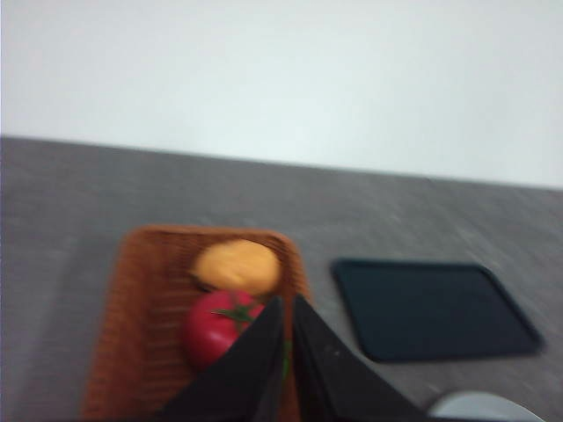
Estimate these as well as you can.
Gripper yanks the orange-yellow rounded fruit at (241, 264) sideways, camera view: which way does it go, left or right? Right.
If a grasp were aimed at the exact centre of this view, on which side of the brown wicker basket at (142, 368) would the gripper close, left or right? Right.
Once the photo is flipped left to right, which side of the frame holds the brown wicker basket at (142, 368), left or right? Right.
